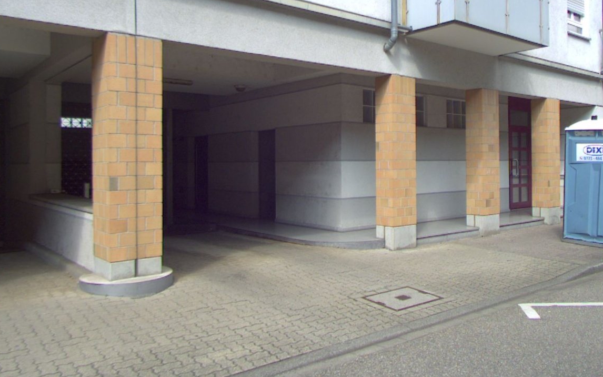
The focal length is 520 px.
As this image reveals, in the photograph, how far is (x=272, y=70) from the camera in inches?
414

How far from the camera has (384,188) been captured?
8651mm

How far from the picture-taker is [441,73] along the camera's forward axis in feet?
29.9

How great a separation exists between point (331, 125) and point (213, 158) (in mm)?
4677

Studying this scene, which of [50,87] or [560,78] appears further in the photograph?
[560,78]

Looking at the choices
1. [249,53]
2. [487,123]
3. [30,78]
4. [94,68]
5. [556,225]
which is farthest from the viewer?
[556,225]

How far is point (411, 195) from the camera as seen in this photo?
8743 millimetres

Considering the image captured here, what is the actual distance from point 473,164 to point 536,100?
292 centimetres

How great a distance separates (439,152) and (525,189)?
201 inches

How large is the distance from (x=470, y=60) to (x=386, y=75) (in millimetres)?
2213

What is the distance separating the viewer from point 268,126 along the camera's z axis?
37.6 feet

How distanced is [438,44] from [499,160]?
185 inches

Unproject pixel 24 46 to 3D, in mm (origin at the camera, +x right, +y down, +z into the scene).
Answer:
(-4093, -2039, 7822)

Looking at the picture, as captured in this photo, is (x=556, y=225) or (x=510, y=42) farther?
(x=556, y=225)

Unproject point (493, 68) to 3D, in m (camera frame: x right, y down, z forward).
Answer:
(3.85, -2.30, 10.18)

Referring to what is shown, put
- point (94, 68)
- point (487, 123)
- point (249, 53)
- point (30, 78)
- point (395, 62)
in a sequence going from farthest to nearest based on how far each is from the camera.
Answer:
point (487, 123)
point (30, 78)
point (395, 62)
point (249, 53)
point (94, 68)

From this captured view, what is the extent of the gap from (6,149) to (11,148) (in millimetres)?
221

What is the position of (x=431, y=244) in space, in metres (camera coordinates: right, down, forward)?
(2.27, 0.93, 9.09)

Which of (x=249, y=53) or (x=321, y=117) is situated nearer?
(x=249, y=53)

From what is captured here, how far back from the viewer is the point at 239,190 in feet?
41.1

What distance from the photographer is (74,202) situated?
23.6ft

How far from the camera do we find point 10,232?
10945 millimetres

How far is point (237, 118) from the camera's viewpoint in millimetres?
12472
